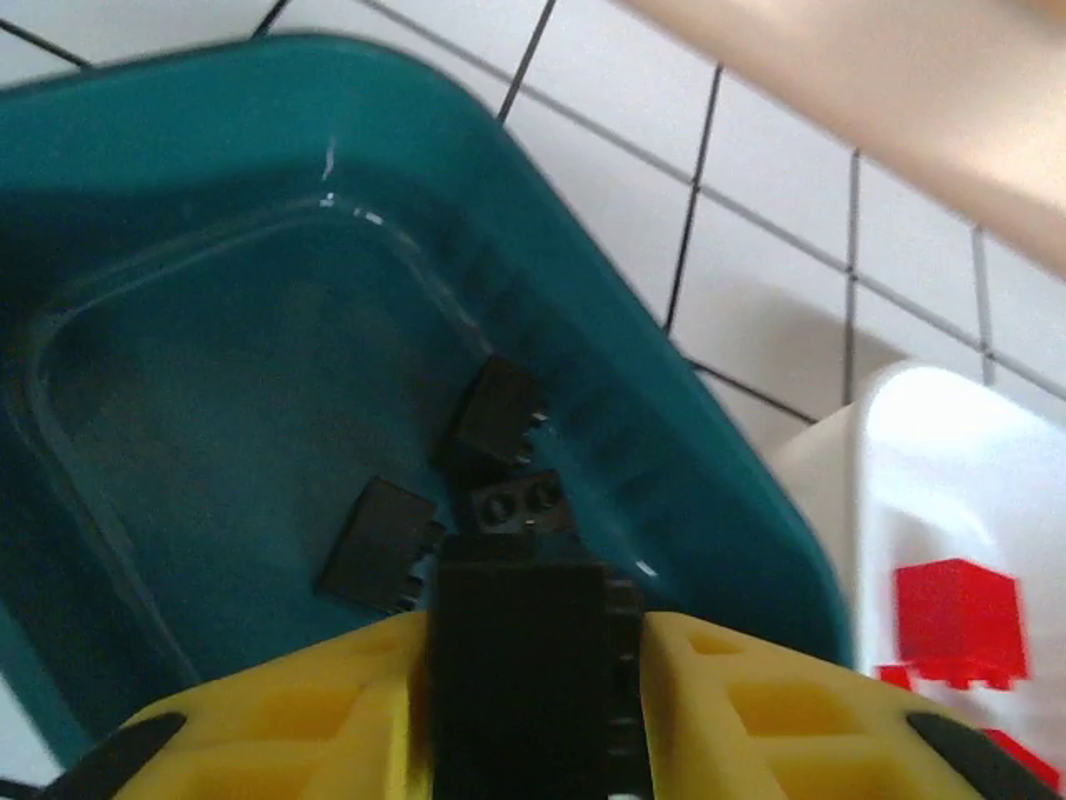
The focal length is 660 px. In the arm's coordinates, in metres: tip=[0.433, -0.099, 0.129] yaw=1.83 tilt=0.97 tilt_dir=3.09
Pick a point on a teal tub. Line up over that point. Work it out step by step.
Teal tub: at (200, 167)
Spot straight below the gripper: (539, 643)
Offset right in the picture ~ -0.072 m
Offset up in the picture ~ 0.134 m
Picture right, in the arm's axes = (cos(yaw), sin(yaw)) = (cos(1.83), sin(1.83)) = (-0.256, 0.967)
Picture up, in the arm's axes = (-sin(yaw), cos(yaw)) = (-0.967, -0.256)
Move = offset right * picture right + offset up * picture up = -0.072 * (-0.256, 0.967) + 0.134 * (-0.967, -0.256) = (-0.111, -0.104) m
New position = tip + move = (0.433, -0.099) + (-0.111, -0.104) = (0.322, -0.203) m
Length of the move = sqrt((-0.111)**2 + (-0.104)**2) = 0.152 m
Already lined up (within 0.02 m)? 0.152 >= 0.02, so no
